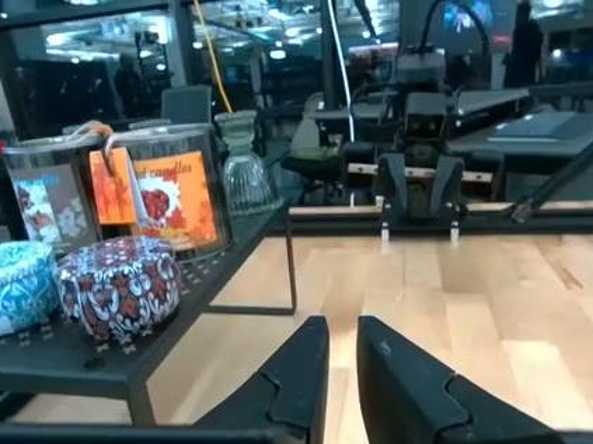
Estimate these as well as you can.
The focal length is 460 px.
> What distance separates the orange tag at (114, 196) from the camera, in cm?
31.1
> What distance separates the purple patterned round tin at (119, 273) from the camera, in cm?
22.0
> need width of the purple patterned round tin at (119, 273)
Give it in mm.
59
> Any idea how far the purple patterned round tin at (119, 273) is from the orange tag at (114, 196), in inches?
4.4
